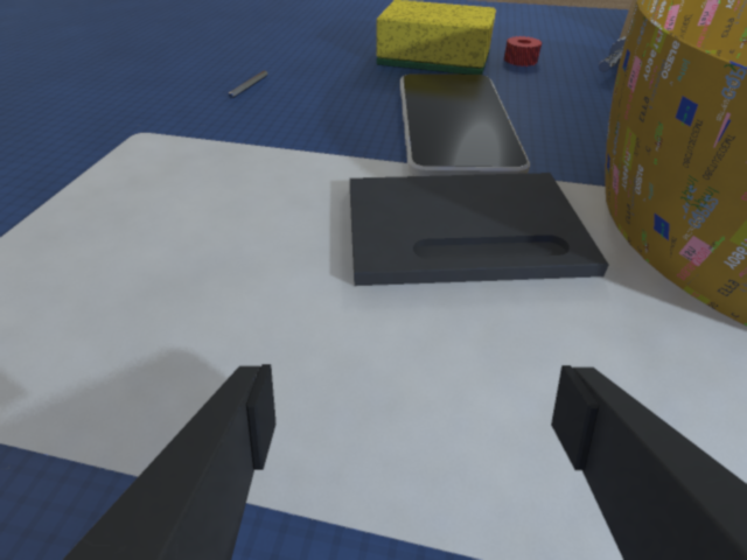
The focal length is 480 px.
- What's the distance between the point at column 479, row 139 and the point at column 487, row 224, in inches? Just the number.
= 3.7
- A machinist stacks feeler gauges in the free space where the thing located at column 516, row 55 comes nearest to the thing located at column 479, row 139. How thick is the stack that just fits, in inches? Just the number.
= 2.4
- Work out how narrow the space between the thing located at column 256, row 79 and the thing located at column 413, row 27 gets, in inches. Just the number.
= 3.9
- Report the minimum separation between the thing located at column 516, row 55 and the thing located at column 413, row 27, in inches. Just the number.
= 0.6
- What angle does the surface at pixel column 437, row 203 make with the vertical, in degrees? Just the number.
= 90
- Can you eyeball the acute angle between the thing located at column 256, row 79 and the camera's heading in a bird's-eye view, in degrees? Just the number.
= 21
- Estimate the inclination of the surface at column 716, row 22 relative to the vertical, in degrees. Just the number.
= 6
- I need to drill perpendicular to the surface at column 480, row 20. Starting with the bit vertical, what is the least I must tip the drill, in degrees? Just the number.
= 1
